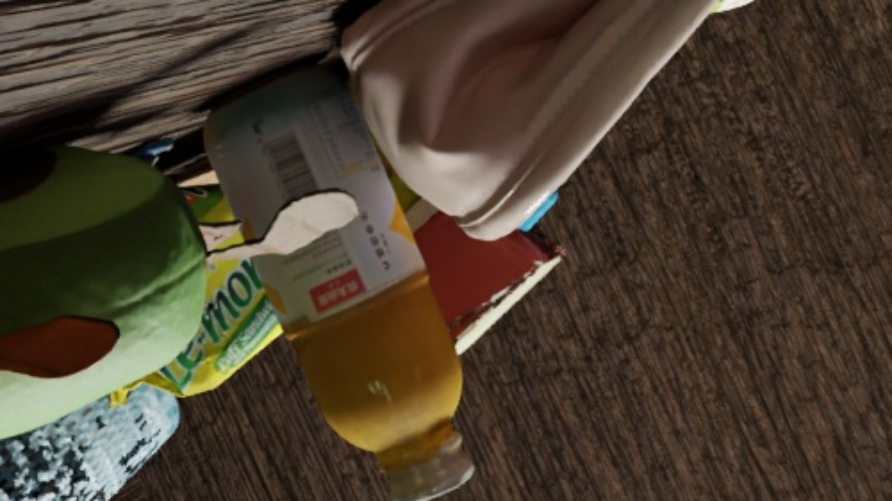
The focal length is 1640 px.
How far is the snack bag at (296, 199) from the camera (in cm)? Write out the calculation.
Edges: (110, 401), (411, 226)
Actual size ≈ 18.0 cm
Size in pixels = sqrt((411 - 110)^2 + (401 - 226)^2) = 348 px
Distance from the camera = focal length * actual size / size in pixels = 1640 * 18.0 / 348 = 84.8 cm
